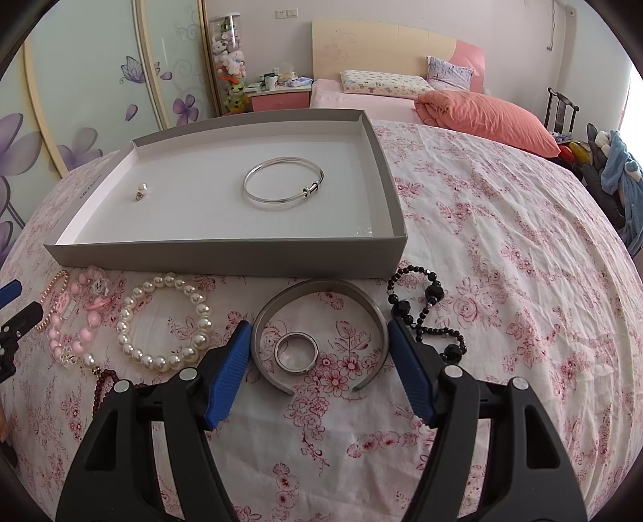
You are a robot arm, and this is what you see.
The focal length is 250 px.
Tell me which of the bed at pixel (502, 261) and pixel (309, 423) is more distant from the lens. bed at pixel (502, 261)
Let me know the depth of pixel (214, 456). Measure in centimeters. 8
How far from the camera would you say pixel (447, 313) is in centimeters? 13
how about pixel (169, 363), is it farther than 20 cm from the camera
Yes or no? No.
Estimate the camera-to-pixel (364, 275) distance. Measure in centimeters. 14
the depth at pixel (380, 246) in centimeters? 12
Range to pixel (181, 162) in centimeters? 24
